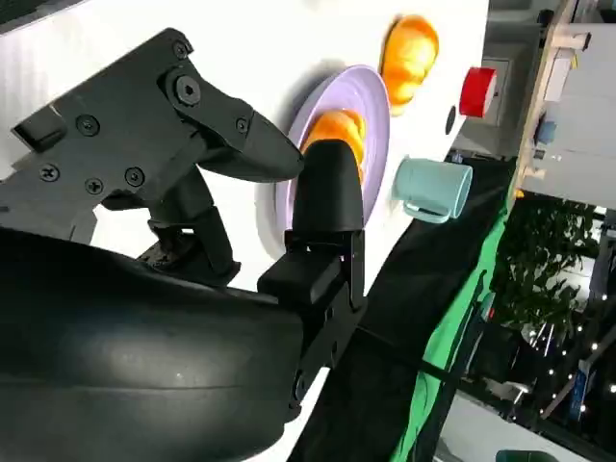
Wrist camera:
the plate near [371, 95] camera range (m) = 0.379
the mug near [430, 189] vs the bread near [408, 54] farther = mug
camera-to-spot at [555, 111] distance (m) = 2.073
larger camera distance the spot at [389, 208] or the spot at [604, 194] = spot at [604, 194]
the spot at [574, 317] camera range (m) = 4.017
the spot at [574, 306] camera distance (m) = 4.013
